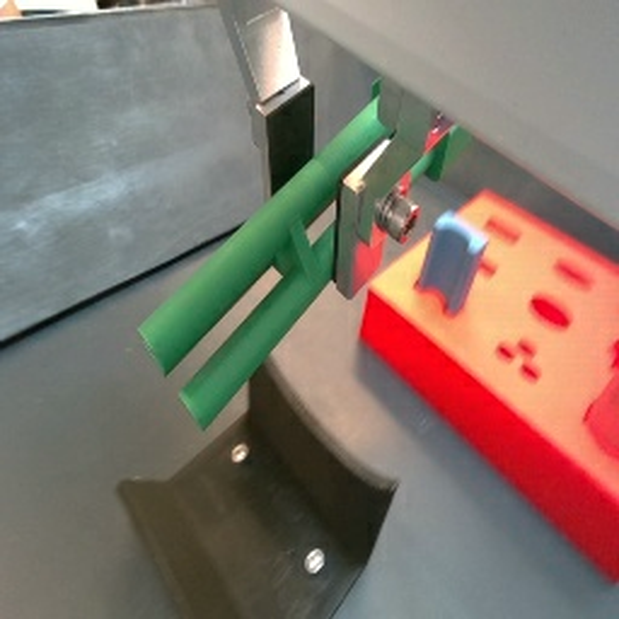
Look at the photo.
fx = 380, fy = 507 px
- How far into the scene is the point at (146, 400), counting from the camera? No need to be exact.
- Somewhere near 30 cm.
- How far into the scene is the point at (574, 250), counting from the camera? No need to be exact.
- Somewhere near 40 cm.
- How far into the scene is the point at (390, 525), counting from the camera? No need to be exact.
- Somewhere near 26 cm.
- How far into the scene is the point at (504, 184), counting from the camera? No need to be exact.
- Somewhere near 51 cm.
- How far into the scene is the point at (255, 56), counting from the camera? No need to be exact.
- Somewhere near 13 cm.
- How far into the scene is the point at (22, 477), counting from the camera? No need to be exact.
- Somewhere near 25 cm.
